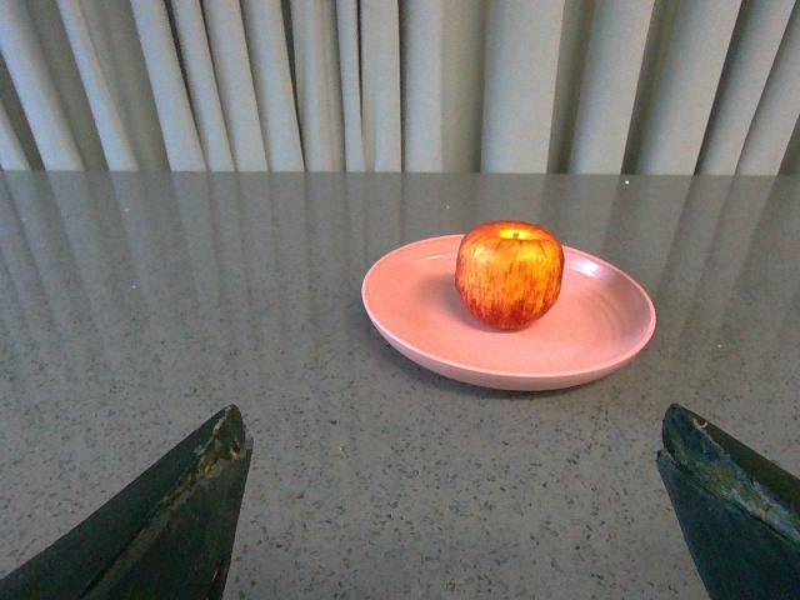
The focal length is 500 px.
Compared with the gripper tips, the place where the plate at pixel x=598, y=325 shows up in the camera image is higher.
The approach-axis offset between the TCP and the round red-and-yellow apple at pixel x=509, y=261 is 18.9 cm.
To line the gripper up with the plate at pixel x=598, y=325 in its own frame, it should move 12.4 cm to the right and 10.7 cm down.
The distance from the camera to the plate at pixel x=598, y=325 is 33.1 cm.
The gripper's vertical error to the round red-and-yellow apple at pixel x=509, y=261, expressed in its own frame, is 5.4 cm down.
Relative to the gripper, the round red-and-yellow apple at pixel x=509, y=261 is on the right.
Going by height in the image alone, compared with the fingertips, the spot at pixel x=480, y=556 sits lower.
